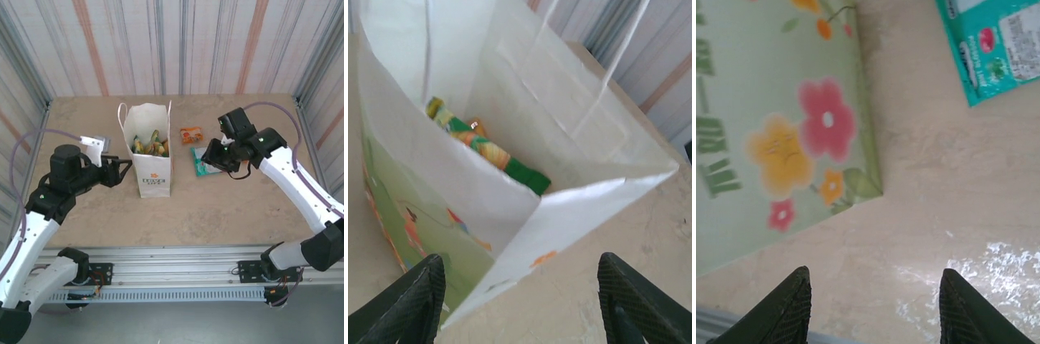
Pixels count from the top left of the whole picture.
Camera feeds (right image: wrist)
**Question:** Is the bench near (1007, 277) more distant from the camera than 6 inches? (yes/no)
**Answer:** Yes

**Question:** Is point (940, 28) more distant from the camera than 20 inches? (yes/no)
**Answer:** No

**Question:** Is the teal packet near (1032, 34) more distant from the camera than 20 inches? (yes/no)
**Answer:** No

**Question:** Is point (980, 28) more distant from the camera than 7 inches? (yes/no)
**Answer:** Yes

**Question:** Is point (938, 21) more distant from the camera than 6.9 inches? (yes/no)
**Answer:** Yes

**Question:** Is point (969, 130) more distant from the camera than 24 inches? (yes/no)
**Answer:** No

